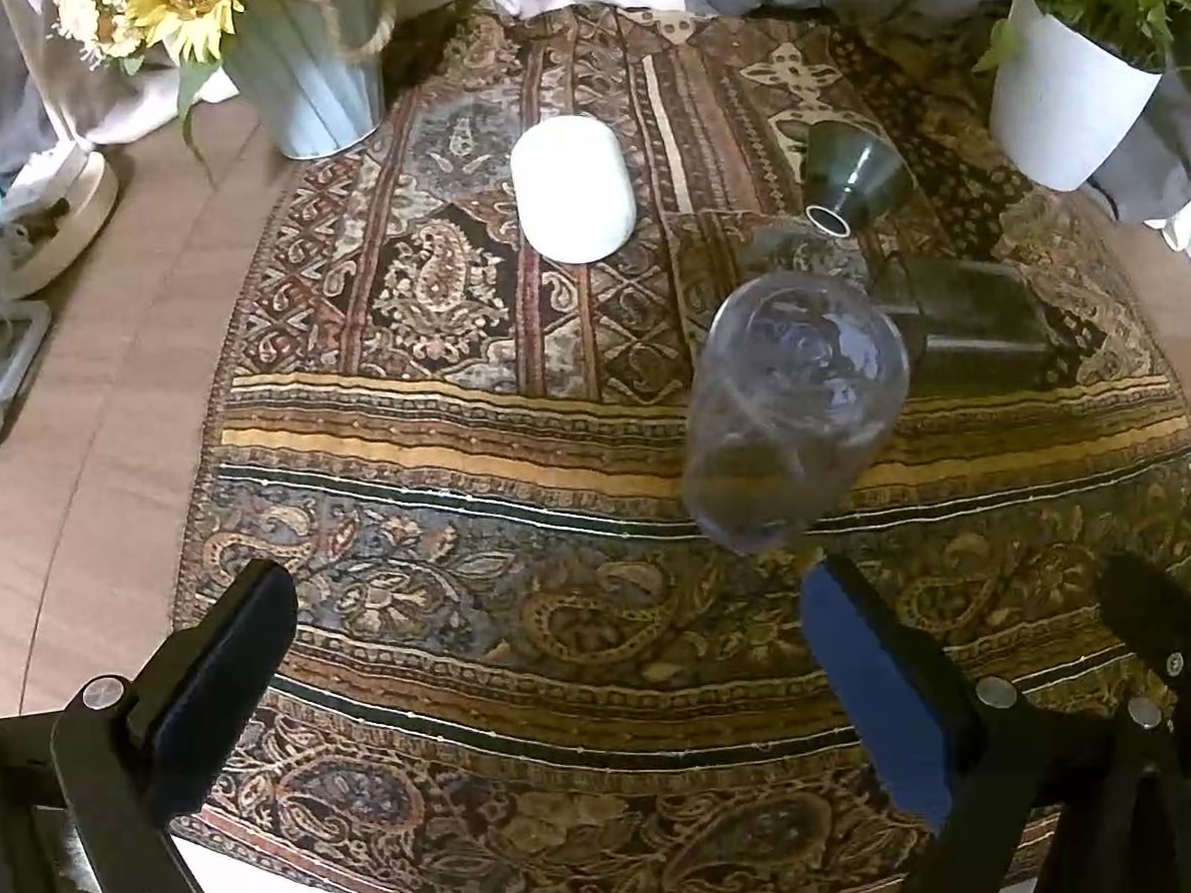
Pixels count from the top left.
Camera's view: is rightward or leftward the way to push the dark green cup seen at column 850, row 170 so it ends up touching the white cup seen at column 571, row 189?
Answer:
leftward
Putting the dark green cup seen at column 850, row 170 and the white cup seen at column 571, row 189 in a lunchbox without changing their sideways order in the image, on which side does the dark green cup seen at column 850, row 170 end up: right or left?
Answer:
right
